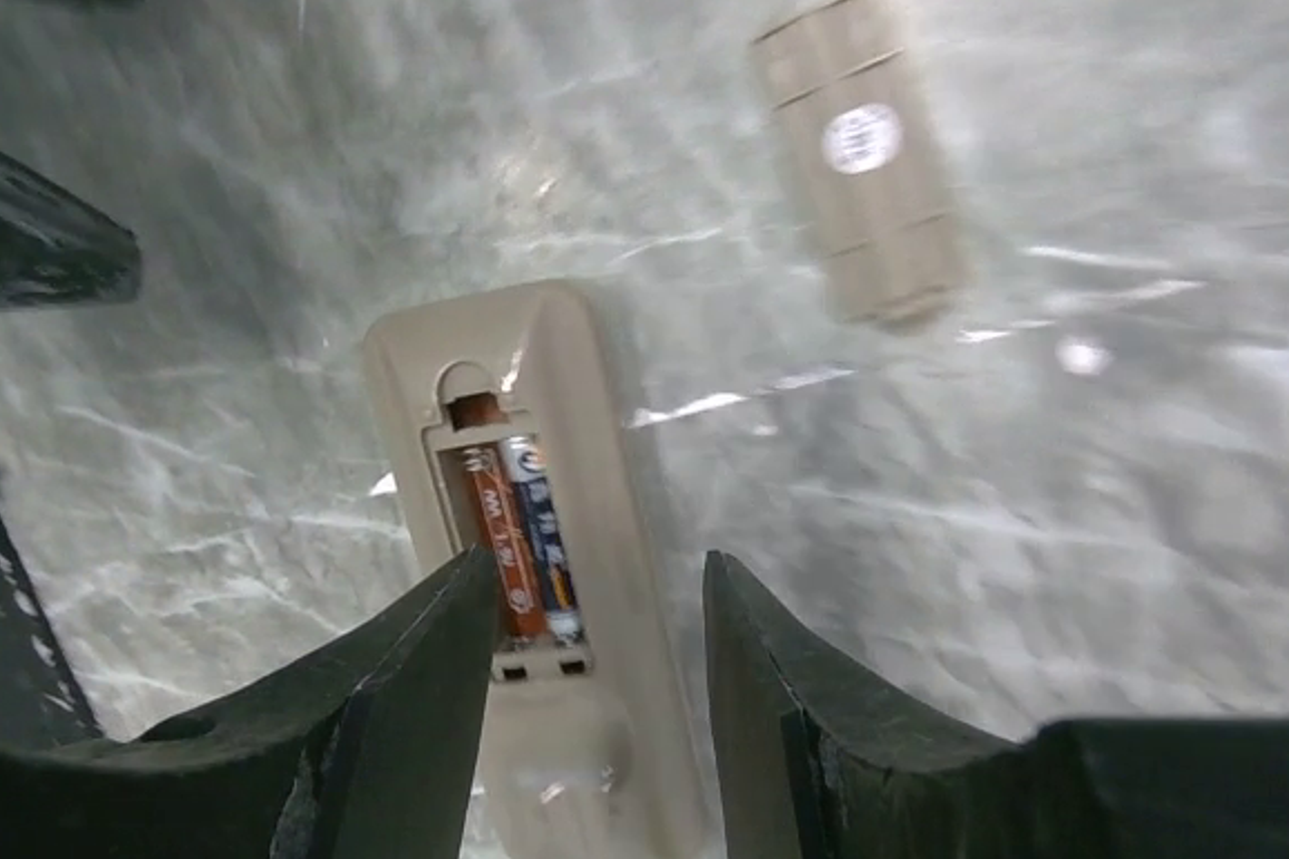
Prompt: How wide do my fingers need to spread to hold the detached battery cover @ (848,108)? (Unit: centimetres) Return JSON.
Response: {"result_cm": 2.5}

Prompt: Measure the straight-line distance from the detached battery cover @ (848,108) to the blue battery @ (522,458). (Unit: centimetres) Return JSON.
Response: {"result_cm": 8.9}

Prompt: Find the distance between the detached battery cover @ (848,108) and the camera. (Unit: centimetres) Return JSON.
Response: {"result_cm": 16.0}

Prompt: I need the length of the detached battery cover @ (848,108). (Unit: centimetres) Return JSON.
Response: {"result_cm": 5.8}

